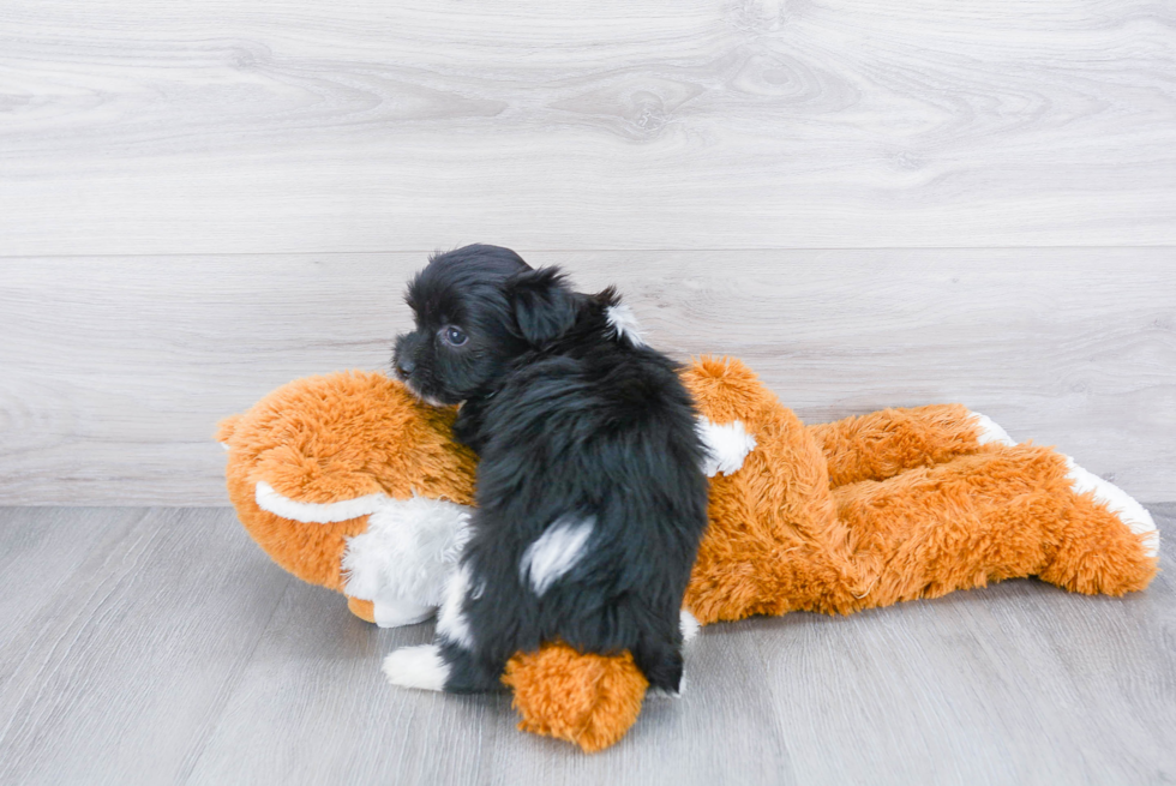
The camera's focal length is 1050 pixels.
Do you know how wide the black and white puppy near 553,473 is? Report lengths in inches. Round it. 5
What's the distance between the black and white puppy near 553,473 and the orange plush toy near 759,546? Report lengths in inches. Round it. 7
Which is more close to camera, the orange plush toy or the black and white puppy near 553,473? black and white puppy
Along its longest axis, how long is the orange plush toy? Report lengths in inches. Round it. 23
